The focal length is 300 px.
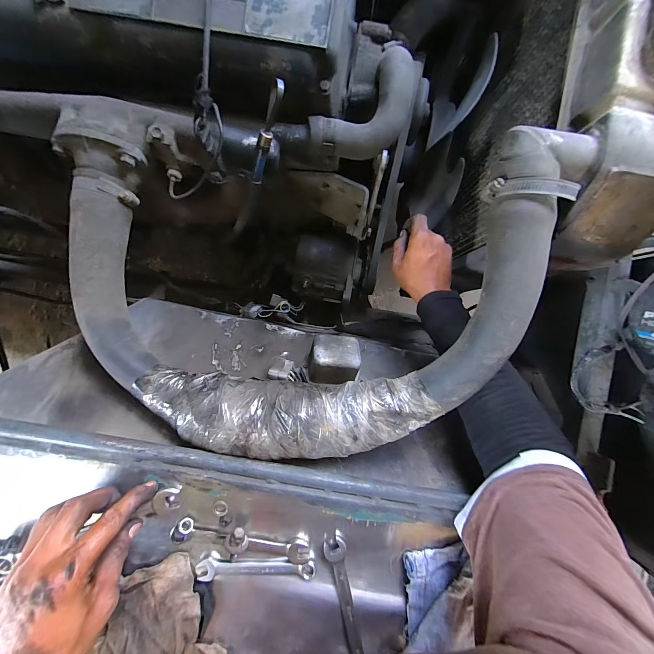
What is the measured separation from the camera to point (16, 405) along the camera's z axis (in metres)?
0.356

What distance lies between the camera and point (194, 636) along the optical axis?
31.6cm

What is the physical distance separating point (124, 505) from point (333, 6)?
1.713ft

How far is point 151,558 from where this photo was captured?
0.332 meters

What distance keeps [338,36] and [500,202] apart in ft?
0.795

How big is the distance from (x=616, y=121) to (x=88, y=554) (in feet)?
1.834

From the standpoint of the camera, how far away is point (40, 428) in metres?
0.322

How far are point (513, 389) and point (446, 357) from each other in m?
0.093

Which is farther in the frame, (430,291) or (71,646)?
(430,291)

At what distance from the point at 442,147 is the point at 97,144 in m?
0.513

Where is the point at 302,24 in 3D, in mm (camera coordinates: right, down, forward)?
(-24, -301, 300)

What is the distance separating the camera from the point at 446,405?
1.013ft

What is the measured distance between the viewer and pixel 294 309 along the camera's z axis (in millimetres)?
540

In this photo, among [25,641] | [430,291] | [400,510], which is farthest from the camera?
[430,291]

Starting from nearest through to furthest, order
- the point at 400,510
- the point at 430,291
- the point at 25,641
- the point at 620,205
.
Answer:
the point at 25,641, the point at 620,205, the point at 400,510, the point at 430,291

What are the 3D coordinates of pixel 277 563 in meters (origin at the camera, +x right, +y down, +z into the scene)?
(-0.054, 0.258, 0.328)

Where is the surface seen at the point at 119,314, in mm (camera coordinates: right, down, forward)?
(-258, -15, 373)

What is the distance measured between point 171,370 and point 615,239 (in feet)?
1.594

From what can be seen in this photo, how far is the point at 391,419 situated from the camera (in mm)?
313

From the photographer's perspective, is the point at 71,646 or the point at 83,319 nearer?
the point at 71,646

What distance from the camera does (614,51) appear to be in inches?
10.06

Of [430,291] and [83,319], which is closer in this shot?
[83,319]

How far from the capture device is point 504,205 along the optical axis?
0.855 feet
